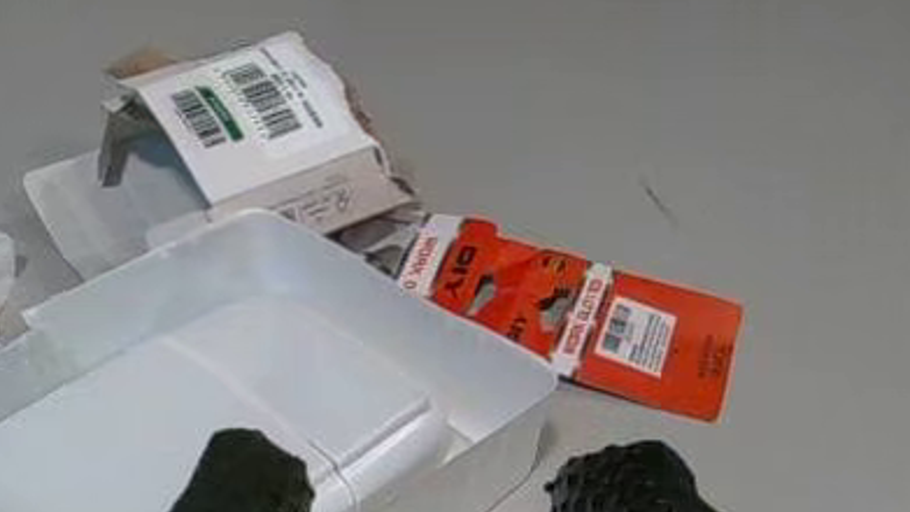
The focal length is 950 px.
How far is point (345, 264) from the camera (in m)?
0.242
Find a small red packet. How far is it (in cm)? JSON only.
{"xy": [634, 338], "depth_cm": 26.7}
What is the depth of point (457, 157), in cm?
36.3
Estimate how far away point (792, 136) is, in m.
0.375
